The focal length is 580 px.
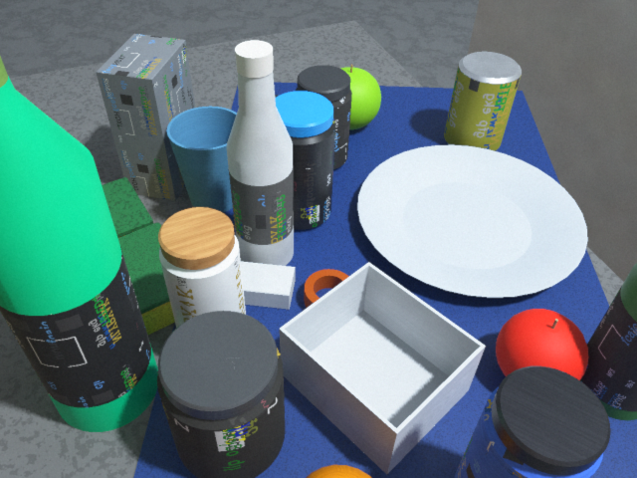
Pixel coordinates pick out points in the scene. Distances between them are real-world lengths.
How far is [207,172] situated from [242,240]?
0.09 metres

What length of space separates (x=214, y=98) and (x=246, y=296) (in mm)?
394

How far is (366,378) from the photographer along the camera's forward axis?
1.682ft

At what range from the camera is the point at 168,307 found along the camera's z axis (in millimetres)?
535

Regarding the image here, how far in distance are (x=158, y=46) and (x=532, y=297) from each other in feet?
1.53

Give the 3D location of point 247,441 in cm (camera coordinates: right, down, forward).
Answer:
(-4.9, 14.0, 40.2)

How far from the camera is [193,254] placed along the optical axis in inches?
16.47

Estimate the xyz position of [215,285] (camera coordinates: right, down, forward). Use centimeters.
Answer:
(-7.8, 3.5, 44.0)

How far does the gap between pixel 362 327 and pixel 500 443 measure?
0.23 m

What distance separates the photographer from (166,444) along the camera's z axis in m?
0.47

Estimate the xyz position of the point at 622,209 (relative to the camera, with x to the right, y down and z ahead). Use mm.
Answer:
(481, -47, 934)

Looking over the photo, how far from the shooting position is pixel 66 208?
32.8 centimetres

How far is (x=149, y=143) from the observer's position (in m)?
0.63

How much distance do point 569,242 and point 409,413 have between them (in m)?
0.27

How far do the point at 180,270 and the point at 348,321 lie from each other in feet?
0.62

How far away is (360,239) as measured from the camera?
64.1 centimetres

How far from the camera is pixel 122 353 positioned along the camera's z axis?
0.43 m

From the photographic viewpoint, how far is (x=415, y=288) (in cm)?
59.3
